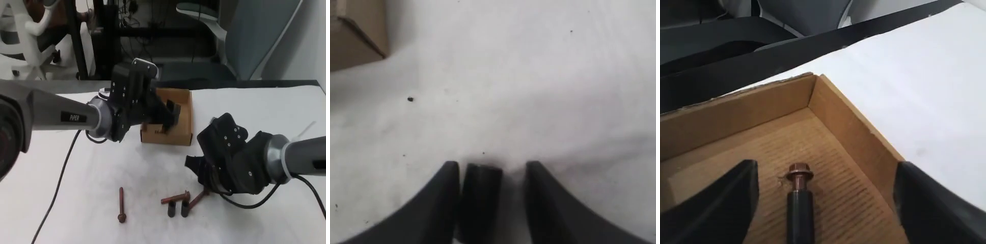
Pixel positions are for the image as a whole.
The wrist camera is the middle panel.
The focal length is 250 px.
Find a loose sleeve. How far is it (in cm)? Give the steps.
Location: (479, 196)
Opposite edges: (459, 201), (496, 208)
Apparent size = √((496 - 459)² + (208 - 201)²) = 38 px
Real size ≈ 1.8 cm
Distance = focal length · real size / apparent size = 250 · 1.8 / 38 = 11.8 cm
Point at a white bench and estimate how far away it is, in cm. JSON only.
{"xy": [534, 76], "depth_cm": 14.0}
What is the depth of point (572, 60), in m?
0.139
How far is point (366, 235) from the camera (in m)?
0.063
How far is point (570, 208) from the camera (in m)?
0.078
